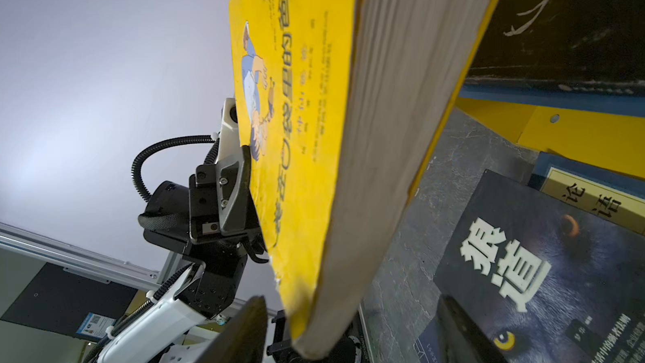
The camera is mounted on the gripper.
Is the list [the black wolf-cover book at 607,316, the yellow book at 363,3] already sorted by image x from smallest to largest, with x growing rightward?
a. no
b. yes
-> a.
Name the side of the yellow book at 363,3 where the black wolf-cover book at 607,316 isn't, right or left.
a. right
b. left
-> b.
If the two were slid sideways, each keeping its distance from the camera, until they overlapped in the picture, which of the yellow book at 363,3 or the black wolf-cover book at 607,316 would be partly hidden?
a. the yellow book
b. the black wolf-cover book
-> b.
